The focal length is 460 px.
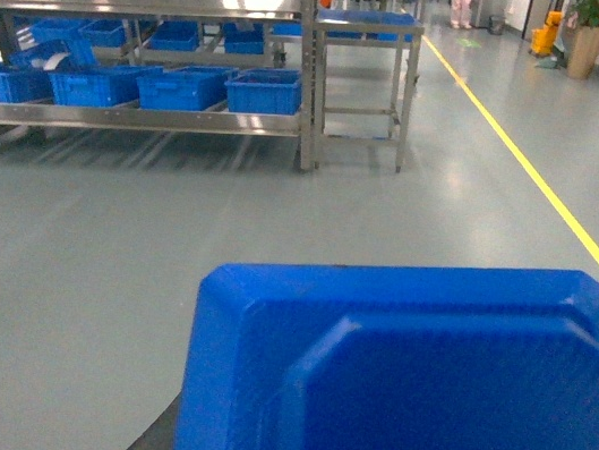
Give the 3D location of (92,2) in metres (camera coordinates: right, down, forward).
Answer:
(-0.911, -0.981, 2.073)

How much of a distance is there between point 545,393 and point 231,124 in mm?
2342

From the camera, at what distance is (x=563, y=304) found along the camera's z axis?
0.258 ft

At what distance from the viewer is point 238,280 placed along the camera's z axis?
83 millimetres

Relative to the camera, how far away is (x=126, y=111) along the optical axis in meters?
2.329

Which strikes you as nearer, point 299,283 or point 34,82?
point 299,283

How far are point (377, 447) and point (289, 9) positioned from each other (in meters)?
2.184

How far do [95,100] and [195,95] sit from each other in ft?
1.743

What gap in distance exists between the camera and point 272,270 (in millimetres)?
89

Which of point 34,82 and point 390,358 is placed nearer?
point 390,358

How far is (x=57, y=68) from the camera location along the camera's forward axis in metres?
2.668

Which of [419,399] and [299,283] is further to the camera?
[299,283]

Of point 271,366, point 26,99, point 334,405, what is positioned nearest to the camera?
point 334,405

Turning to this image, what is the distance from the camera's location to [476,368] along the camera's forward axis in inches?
2.31

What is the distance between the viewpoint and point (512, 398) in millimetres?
58

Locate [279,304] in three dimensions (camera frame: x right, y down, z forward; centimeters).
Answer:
(-0.3, 1.3, 7.7)

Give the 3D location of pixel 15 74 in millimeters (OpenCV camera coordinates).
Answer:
(-1394, -743, 2337)

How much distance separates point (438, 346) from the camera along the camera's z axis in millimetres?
59

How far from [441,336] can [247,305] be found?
0.105 ft

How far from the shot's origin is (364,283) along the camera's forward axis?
0.081 metres

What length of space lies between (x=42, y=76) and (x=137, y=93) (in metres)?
0.476

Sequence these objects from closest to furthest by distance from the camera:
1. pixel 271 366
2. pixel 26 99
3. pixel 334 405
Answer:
pixel 334 405, pixel 271 366, pixel 26 99

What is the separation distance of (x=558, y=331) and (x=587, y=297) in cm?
3.0
